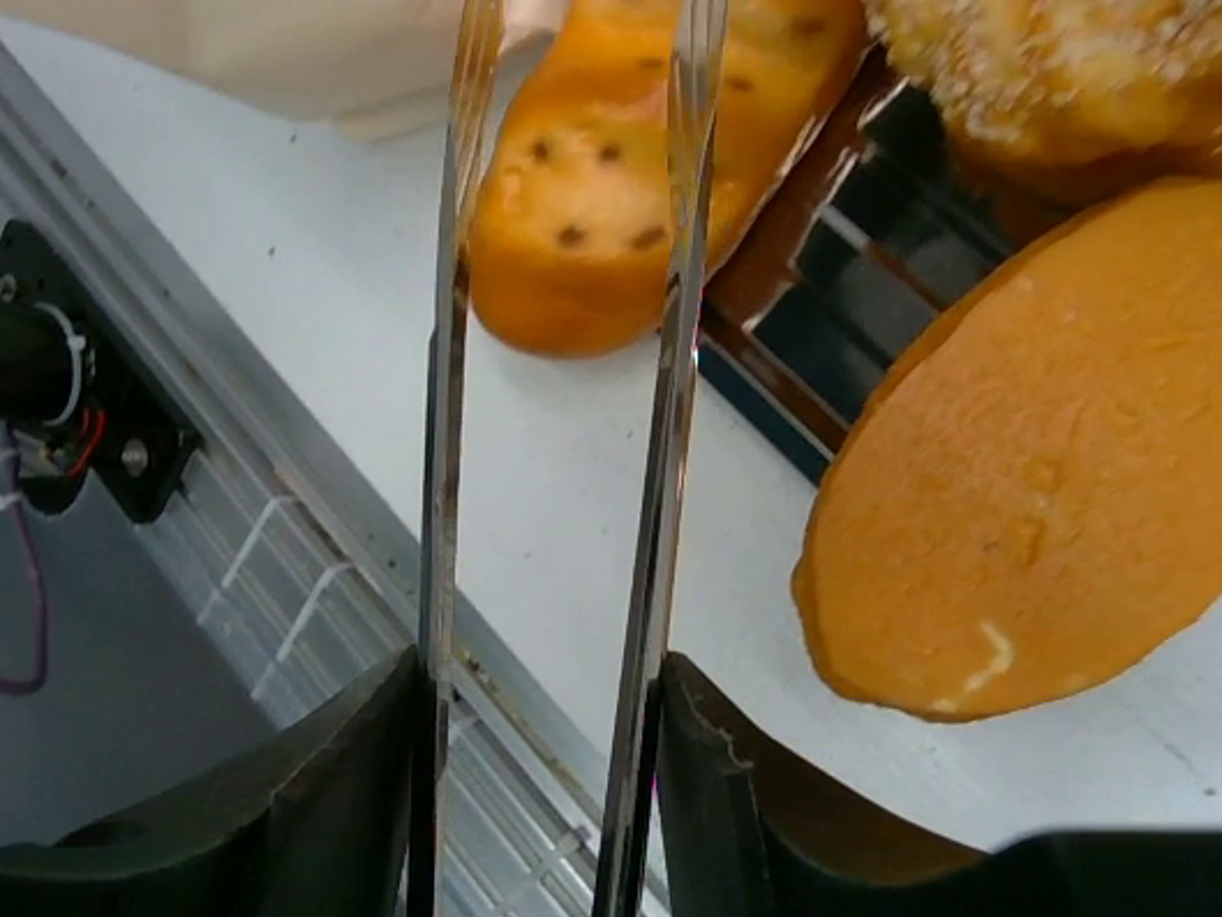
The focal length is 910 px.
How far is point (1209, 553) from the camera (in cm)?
20.9
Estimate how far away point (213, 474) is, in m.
0.475
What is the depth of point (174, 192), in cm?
46.2
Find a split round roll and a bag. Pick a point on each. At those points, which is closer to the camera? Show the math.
Split round roll: at (1063, 472), depth ≈ 21.8 cm
Bag: at (354, 63), depth ≈ 27.9 cm
Depths: 21.8 < 27.9
Answer: split round roll
